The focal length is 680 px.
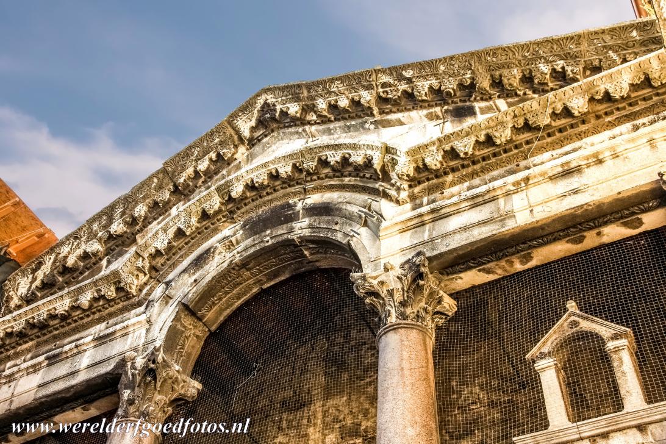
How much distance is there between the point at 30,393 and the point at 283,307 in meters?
3.93

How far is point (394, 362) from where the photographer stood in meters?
6.76

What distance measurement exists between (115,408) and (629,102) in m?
7.83

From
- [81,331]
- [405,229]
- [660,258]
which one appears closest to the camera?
[660,258]

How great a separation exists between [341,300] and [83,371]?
12.5ft

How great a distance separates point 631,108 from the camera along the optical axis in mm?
7379

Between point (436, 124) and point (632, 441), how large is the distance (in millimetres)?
4827

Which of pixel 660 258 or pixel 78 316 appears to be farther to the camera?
pixel 78 316

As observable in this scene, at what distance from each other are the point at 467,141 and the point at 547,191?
4.10 ft

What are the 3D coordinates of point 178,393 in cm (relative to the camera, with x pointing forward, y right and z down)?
(908, -208, 230)

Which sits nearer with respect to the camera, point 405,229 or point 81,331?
point 405,229

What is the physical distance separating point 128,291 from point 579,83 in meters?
6.92

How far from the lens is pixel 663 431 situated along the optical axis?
5.49 meters

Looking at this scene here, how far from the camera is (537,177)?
7.40 metres

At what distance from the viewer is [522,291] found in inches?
292

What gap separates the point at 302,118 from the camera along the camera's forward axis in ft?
34.8

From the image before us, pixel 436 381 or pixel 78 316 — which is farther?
pixel 78 316

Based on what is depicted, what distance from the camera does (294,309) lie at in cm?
962

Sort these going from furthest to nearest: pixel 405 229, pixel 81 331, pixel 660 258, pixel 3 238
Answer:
1. pixel 3 238
2. pixel 81 331
3. pixel 405 229
4. pixel 660 258

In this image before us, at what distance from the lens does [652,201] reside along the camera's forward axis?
22.3ft

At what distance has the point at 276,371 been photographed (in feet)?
29.7

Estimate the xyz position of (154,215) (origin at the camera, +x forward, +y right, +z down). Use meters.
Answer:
(11.43, -3.02, -0.11)

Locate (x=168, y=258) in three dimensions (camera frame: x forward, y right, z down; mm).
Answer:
(10578, -2571, 577)
